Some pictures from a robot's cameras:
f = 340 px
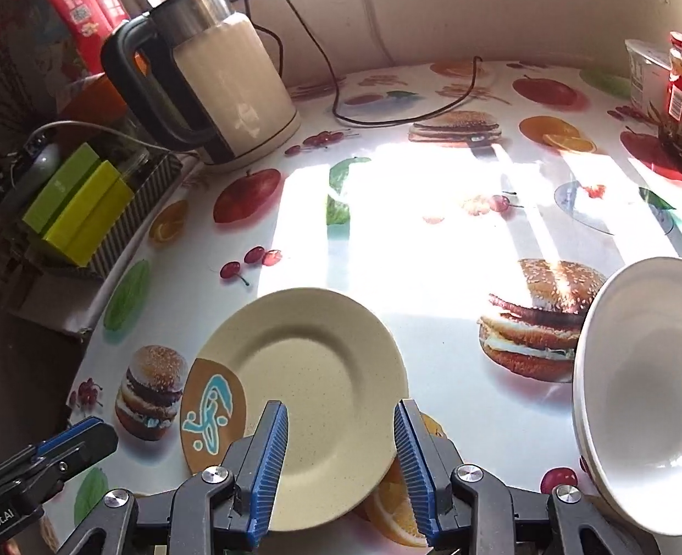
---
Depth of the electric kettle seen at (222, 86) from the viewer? Somewhere near 31.8 centimeters.
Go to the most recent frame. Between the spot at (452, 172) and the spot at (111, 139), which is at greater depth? The spot at (111, 139) sits farther back.
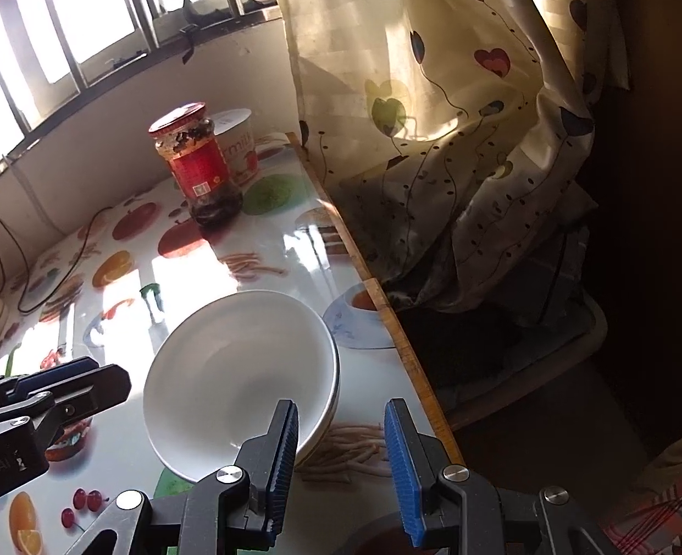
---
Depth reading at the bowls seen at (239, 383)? About 18.1 centimeters.
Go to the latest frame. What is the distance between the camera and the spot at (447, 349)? Roughly 53.1 centimeters.
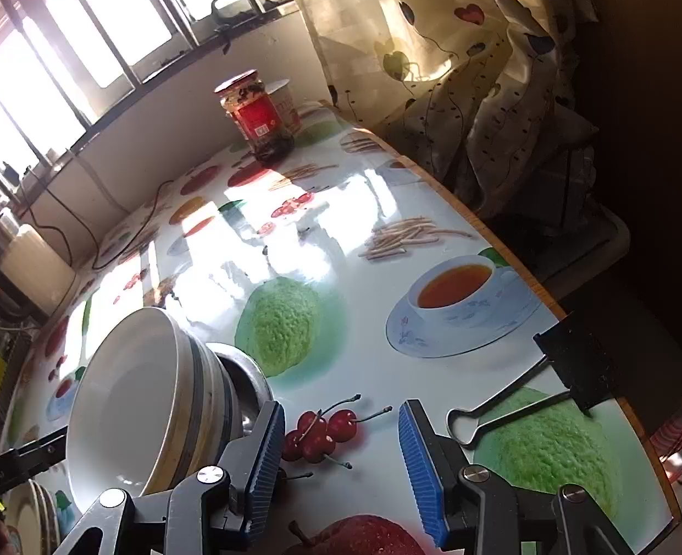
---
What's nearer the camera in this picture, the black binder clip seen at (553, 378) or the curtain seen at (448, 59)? The black binder clip is the nearer one.
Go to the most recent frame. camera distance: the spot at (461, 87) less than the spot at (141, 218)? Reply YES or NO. YES
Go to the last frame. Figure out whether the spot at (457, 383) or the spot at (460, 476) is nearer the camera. The spot at (460, 476) is the nearer one.
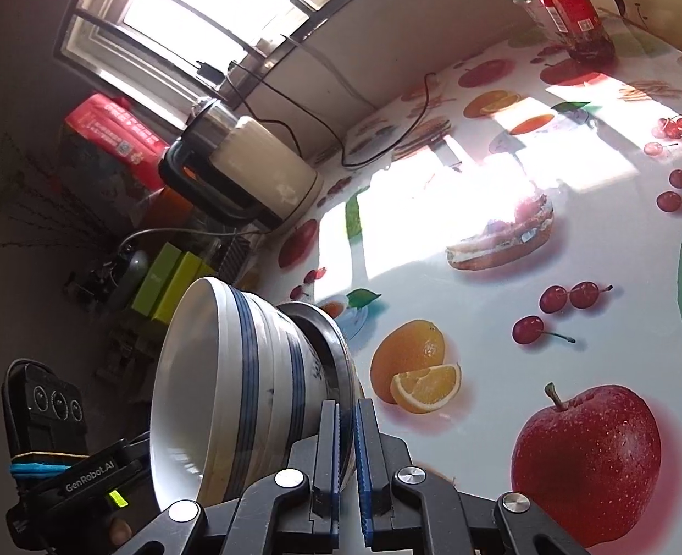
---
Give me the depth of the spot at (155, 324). Depth: 58.2 centimeters.
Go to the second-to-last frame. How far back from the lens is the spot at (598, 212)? Looks like 58.1 centimeters.
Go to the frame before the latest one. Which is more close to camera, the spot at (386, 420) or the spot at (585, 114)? The nearer one is the spot at (386, 420).
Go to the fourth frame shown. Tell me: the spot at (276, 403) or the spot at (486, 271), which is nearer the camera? The spot at (276, 403) is closer to the camera.
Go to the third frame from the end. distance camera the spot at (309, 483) Close to 16.6 centimeters.
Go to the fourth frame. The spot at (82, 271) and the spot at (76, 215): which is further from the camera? It would be the spot at (82, 271).
